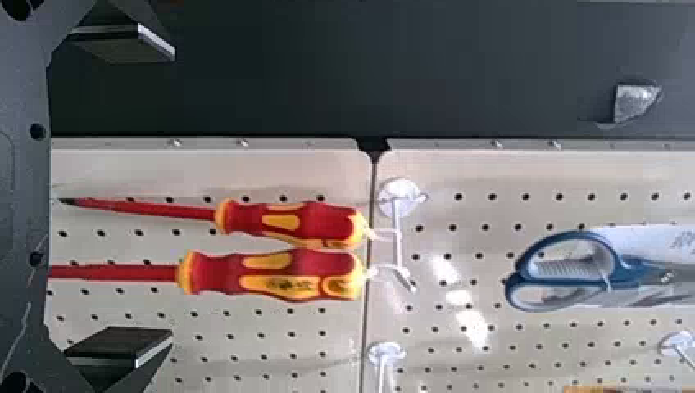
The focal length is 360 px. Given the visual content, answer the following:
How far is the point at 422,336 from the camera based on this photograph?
1.144 ft

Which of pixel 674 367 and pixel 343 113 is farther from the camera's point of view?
pixel 674 367

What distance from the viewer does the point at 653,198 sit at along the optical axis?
0.977 feet

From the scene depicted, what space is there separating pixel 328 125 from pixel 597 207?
0.774 feet

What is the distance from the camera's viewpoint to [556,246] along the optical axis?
0.309m

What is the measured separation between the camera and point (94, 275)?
0.636 feet

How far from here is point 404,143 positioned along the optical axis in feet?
0.908

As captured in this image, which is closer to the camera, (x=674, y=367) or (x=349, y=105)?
(x=349, y=105)

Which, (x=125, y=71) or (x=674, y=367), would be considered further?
(x=674, y=367)

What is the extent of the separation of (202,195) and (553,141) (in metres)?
0.283

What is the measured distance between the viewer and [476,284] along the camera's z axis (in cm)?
32.7

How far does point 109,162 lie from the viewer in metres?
0.256

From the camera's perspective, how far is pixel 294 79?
0.862ft

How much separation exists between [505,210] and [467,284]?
0.078 meters

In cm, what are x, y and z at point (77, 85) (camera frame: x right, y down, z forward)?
(-19.8, -8.1, 25.8)

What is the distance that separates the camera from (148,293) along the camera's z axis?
306 millimetres

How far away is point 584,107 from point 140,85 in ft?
1.129

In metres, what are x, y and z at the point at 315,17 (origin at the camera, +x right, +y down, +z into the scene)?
(-0.023, -0.125, 0.248)

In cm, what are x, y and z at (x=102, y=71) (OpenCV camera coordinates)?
(-17.9, -9.1, 25.6)

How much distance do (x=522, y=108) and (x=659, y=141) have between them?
0.124 metres

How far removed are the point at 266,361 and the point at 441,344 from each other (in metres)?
0.175
